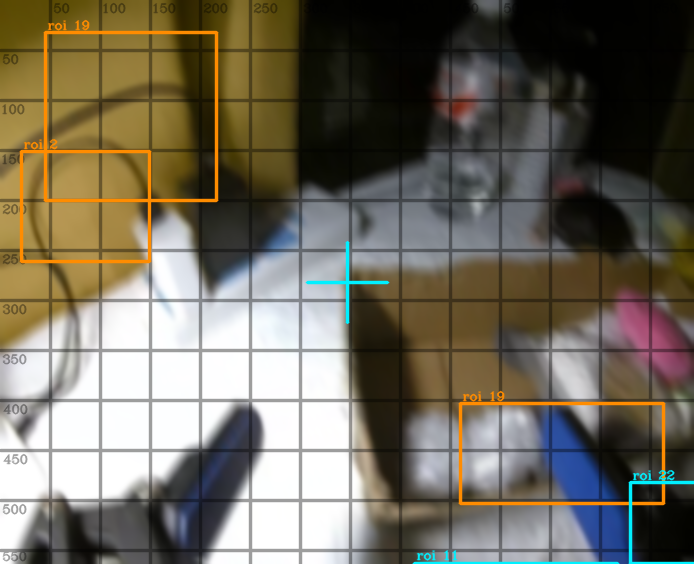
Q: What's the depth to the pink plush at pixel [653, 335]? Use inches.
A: 7.1 in
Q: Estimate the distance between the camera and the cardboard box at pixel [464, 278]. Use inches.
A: 8.6 in
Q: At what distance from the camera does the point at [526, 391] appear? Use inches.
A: 8.8 in
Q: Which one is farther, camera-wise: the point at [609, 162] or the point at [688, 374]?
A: the point at [609, 162]
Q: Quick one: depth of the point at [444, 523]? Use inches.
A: 6.6 in
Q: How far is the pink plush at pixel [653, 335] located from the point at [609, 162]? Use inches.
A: 29.6 in
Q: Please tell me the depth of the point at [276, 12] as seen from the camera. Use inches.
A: 7.7 in
